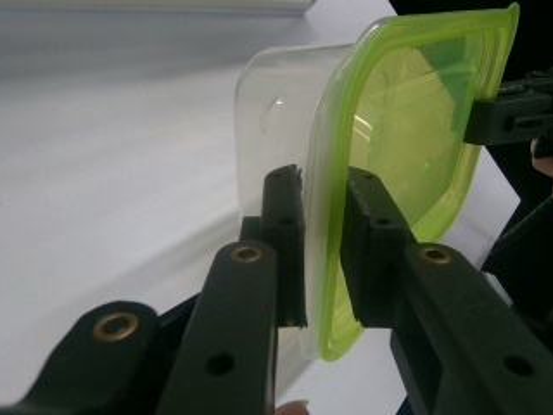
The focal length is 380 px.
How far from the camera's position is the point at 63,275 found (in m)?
0.162

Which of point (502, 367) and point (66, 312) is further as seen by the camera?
point (66, 312)

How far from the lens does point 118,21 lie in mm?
232

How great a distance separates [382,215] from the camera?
85mm

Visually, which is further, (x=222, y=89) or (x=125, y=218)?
(x=222, y=89)

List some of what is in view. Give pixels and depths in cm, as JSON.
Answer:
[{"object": "container", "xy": [412, 130], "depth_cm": 18.7}]

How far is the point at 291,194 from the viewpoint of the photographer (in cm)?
9.8

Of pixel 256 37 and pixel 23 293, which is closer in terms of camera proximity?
pixel 23 293

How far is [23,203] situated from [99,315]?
0.131 m

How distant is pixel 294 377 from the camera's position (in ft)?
0.666

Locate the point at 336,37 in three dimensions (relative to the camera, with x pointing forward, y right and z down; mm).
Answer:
(380, 62, -174)

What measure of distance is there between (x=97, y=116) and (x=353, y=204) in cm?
16.2

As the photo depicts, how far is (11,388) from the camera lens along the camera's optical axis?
0.139m

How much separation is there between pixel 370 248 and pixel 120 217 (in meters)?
0.142

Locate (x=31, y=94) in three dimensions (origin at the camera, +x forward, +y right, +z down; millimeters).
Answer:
(186, -118, -55)

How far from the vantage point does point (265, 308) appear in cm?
6.1

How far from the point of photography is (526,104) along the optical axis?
0.186m
